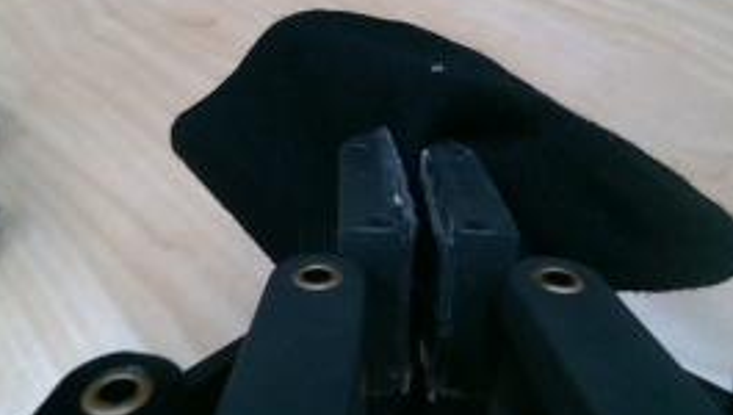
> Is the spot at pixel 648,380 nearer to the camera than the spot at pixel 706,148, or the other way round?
spot at pixel 648,380
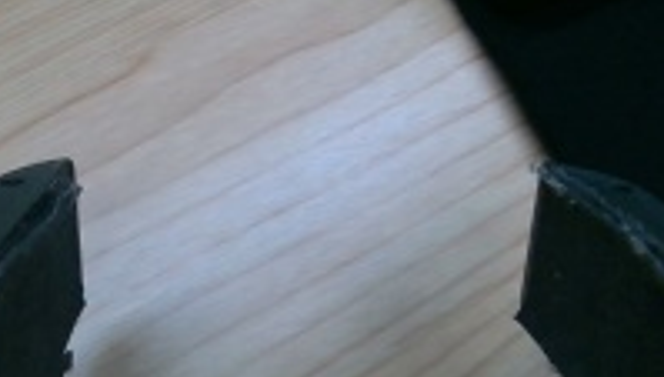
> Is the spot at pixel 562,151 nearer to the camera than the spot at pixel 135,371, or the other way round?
spot at pixel 135,371
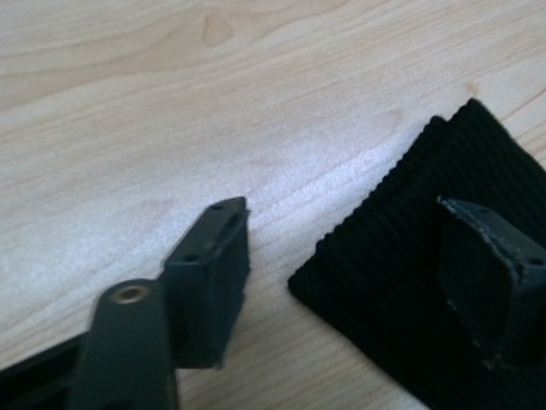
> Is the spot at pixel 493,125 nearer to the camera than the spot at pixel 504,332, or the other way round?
spot at pixel 504,332
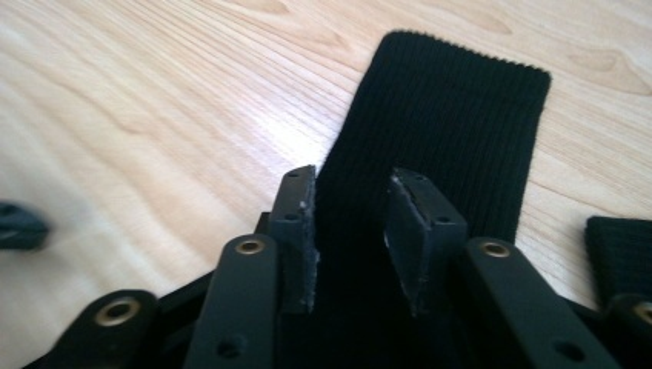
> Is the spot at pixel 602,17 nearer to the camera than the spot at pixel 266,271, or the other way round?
spot at pixel 266,271
